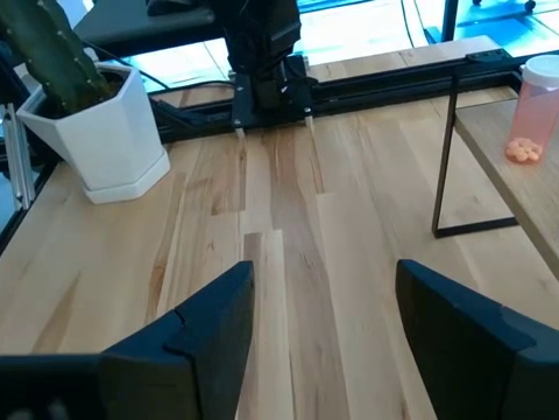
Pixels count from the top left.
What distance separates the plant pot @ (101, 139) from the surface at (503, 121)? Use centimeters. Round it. 42cm.
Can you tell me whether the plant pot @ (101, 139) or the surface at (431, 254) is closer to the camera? The surface at (431, 254).
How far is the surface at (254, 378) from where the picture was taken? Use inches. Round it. 13in.
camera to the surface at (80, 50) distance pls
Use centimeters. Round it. 42cm.
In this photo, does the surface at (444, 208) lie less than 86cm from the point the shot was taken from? Yes.
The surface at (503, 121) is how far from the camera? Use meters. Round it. 0.27m.
